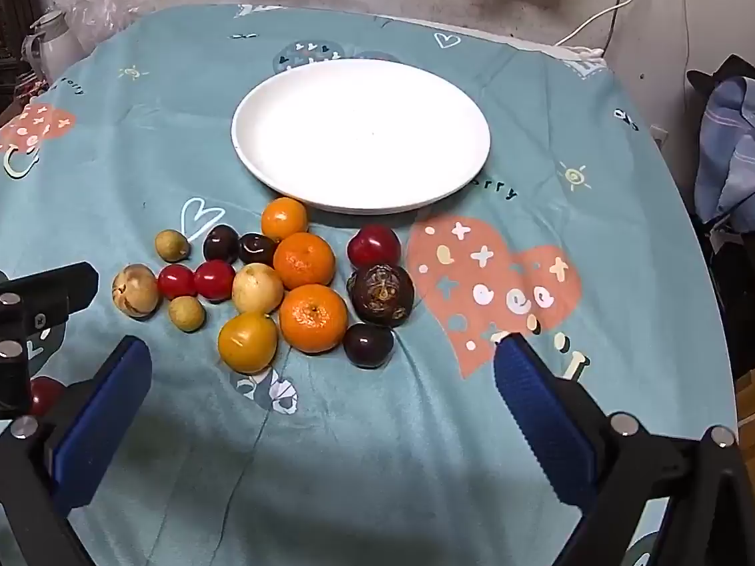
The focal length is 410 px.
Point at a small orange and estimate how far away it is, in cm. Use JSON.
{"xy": [314, 317], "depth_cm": 25.3}
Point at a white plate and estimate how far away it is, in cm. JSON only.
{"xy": [351, 137], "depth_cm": 41.9}
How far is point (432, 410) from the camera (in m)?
0.237
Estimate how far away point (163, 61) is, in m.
0.558
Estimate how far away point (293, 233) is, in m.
0.313
